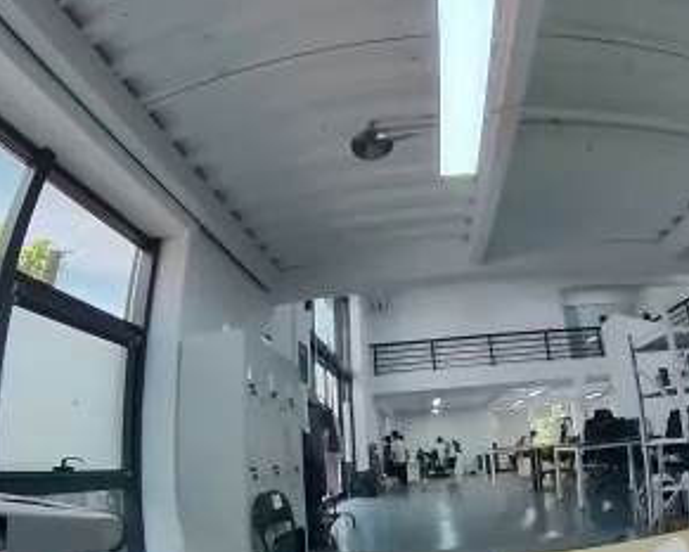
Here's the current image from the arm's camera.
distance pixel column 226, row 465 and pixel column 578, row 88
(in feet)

That's roughly 8.7 ft.

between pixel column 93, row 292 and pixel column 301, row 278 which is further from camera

The farther one is pixel column 301, row 278.

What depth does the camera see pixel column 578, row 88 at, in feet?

That's 5.5 ft.

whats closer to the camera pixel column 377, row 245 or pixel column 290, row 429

Pixel column 290, row 429 is nearer the lens.

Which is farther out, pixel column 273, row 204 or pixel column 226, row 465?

Farther: pixel column 273, row 204

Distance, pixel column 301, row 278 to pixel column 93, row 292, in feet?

Roughly 5.9 ft in a straight line.

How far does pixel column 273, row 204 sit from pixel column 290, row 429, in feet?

5.1 ft or so.

